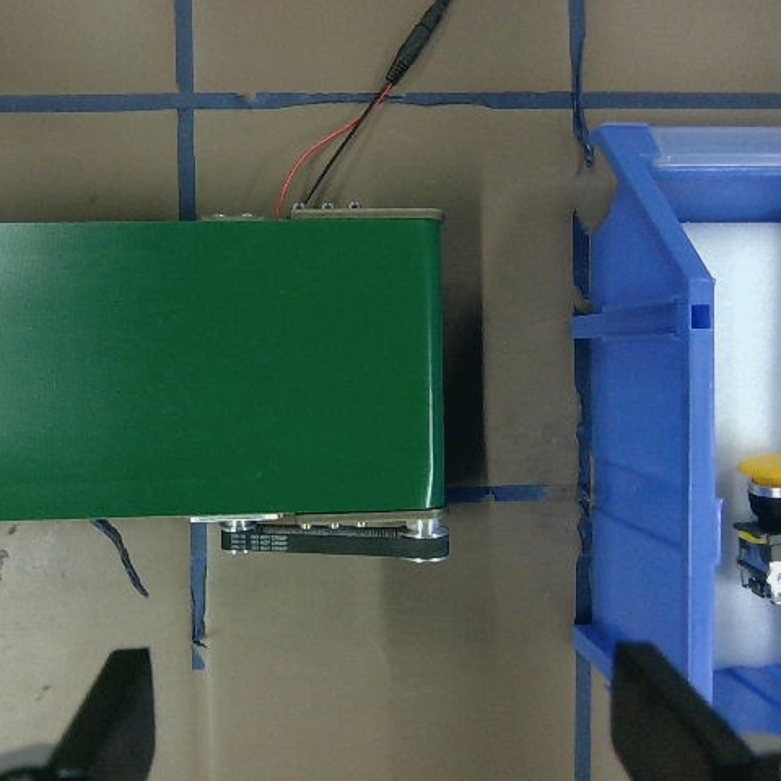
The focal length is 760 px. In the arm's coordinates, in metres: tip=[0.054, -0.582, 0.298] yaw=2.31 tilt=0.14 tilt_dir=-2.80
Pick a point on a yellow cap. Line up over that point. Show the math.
Yellow cap: pixel (776, 471)
Spot straight below the gripper: (323, 512)
Offset right in the picture ≈ 0.249 m
Offset up in the picture ≈ 0.014 m
Picture right, in the arm's axes = (cos(yaw), sin(yaw)) = (cos(2.31), sin(2.31)) = (-0.674, 0.739)
Picture up, in the arm's axes = (-sin(yaw), cos(yaw)) = (-0.739, -0.674)
Move = offset right × picture right + offset up × picture up = 0.249 × (-0.674, 0.739) + 0.014 × (-0.739, -0.674) = (-0.178, 0.175) m
Goal = tip + move = (0.054, -0.582) + (-0.178, 0.175) = (-0.124, -0.407) m
Length of the move = √((-0.178)² + 0.175²) = 0.250 m
Lined up before the move (within 0.02 m)? 0.250 ≥ 0.02, so no
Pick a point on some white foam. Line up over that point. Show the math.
White foam: pixel (776, 272)
Spot straight below the gripper: (323, 512)
Offset right in the picture ≈ 0.269 m
Offset up in the picture ≈ 0.127 m
Picture right, in the arm's axes = (cos(yaw), sin(yaw)) = (cos(2.31), sin(2.31)) = (-0.674, 0.739)
Picture up, in the arm's axes = (-sin(yaw), cos(yaw)) = (-0.739, -0.674)
Move = offset right × picture right + offset up × picture up = 0.269 × (-0.674, 0.739) + 0.127 × (-0.739, -0.674) = (-0.275, 0.113) m
Goal = tip + move = (0.054, -0.582) + (-0.275, 0.113) = (-0.221, -0.469) m
Length of the move = √((-0.275)² + 0.113²) = 0.297 m
Lined up before the move (within 0.02 m)? 0.297 ≥ 0.02, so no
